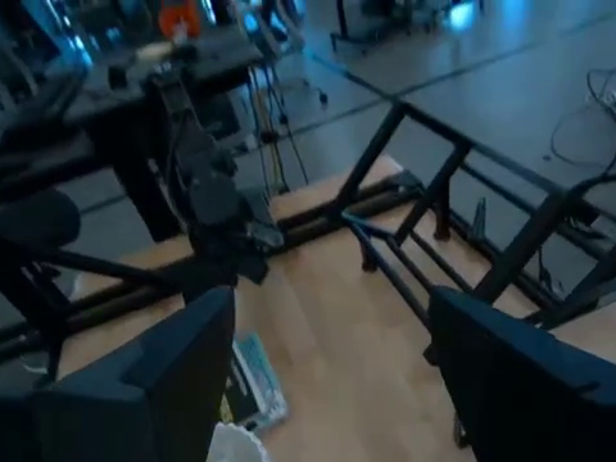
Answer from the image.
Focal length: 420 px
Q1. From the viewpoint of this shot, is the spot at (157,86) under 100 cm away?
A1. Yep

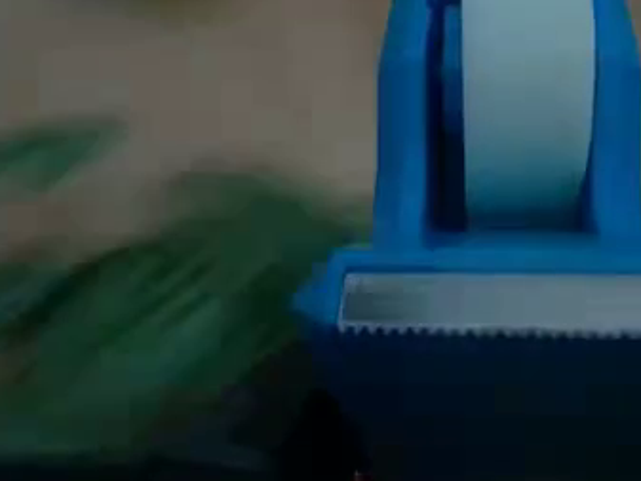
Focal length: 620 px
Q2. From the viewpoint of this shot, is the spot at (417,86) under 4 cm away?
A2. Nope

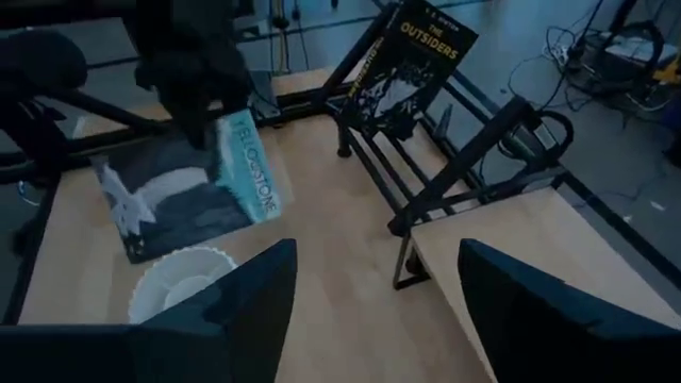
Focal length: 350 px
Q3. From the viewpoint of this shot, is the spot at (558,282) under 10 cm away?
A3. Yep

